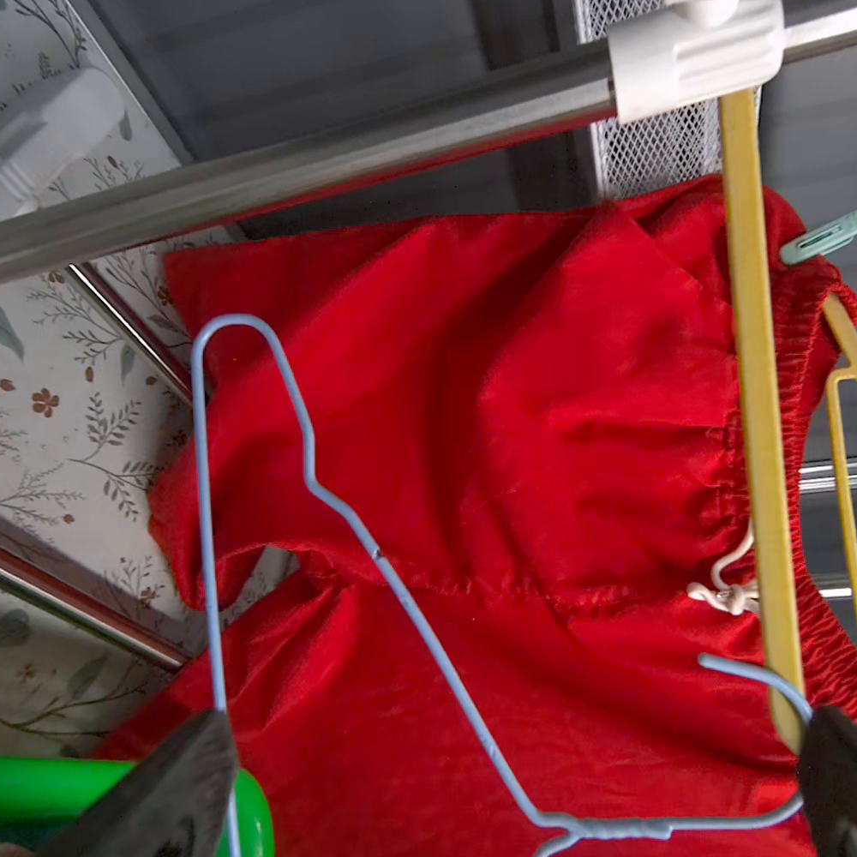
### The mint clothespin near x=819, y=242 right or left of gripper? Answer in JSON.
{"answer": "right"}

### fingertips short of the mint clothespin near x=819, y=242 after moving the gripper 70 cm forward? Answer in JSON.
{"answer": false}

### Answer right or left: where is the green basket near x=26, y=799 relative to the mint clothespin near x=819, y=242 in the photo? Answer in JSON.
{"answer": "left"}

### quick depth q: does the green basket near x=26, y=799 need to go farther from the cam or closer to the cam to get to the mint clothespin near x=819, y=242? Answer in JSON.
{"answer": "farther"}

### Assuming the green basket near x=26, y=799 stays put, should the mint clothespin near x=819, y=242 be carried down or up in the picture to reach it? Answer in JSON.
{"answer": "down"}

